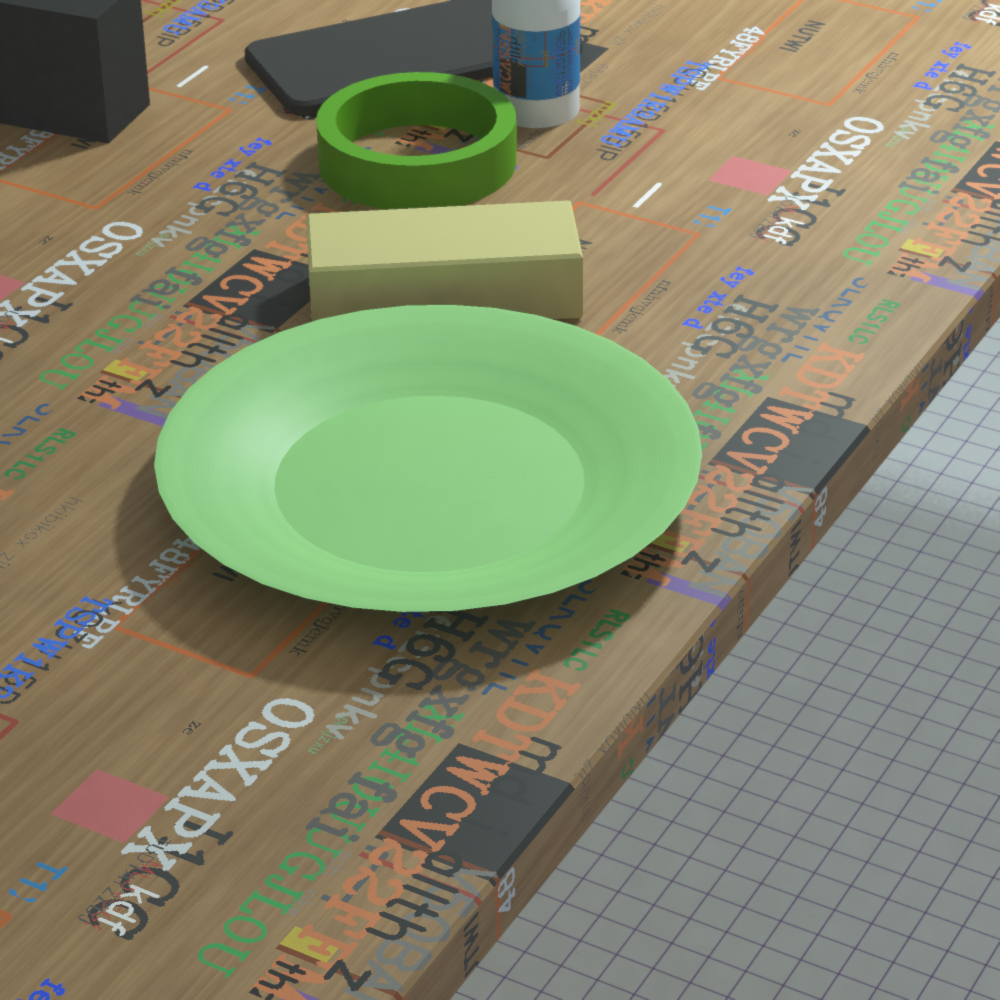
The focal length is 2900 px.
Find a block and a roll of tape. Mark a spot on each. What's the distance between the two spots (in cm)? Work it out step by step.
Block: pixel (447, 259), depth ≈ 123.6 cm
Roll of tape: pixel (416, 173), depth ≈ 132.6 cm
Offset across the image ≈ 4.9 cm
Depth offset = 132.6 - 123.6 = 9.0 cm
Straight-line distance = sqrt(offset across the image^2 + depth offset^2) = sqrt(4.9^2 + 9.0^2) = 10.2 cm
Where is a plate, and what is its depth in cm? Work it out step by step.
Pixel: (428, 458)
Edges: (155, 458), (700, 458)
Size in the image = 700 - 155 = 545 px
Actual size ≈ 21.4 cm
Depth = focal length * actual size / size in the image = 2900 * 21.4 / 545 = 113.9 cm
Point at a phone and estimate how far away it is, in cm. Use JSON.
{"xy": [375, 51], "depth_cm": 145.5}
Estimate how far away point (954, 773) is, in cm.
224.7
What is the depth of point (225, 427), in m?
1.17
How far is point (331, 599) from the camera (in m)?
1.06
